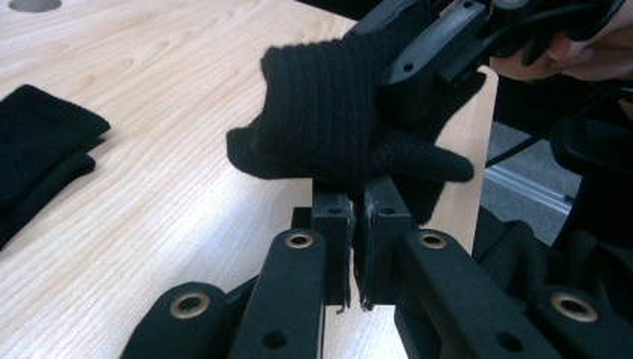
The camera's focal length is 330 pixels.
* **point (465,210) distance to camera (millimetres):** 248
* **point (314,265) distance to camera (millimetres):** 63
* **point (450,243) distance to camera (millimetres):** 71
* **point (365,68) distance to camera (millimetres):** 87
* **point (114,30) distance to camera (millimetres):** 357
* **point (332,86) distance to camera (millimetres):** 88
